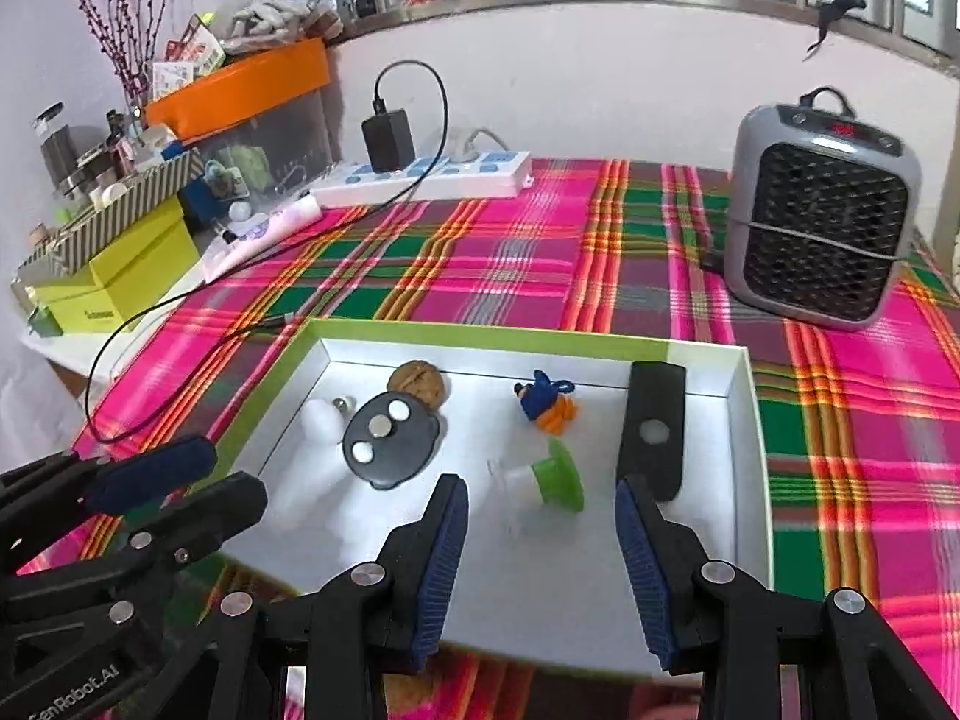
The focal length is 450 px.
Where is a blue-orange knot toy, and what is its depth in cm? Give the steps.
Pixel: (546, 402)
Edge pixels: (528, 383), (573, 419)
Size in the image = √((573 − 528)² + (419 − 383)²) = 58 px
Physical size ≈ 2.7 cm
Distance = focal length × physical size / size in the image = 450 × 2.7 / 58 = 20.9 cm
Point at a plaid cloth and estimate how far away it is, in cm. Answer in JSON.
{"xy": [914, 492], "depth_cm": 16.5}
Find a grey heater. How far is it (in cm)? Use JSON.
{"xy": [824, 190], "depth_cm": 19.4}
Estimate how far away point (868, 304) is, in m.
0.218
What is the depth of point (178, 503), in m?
0.099
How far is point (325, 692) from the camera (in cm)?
4.8
